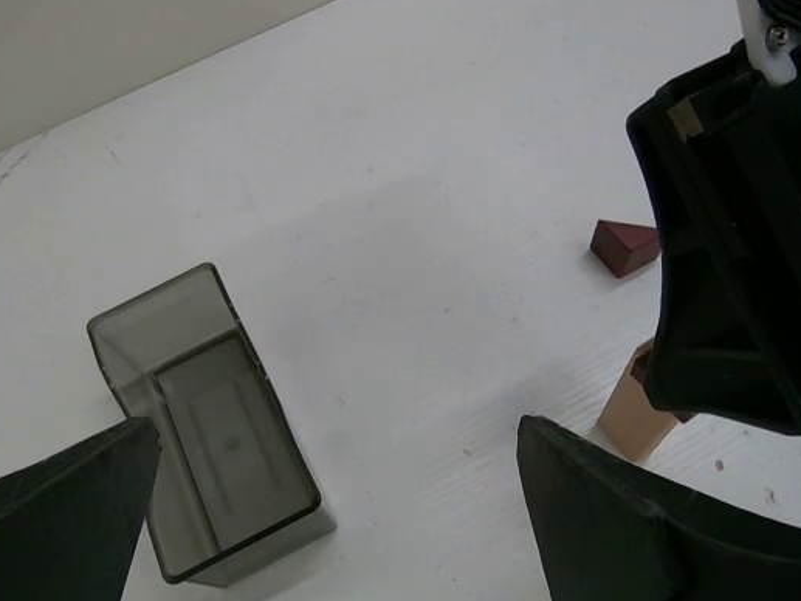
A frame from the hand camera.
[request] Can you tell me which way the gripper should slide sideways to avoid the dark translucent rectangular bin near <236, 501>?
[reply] right
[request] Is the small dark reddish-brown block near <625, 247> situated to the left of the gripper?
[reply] no
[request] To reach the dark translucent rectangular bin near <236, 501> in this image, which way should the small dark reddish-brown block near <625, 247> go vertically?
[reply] down
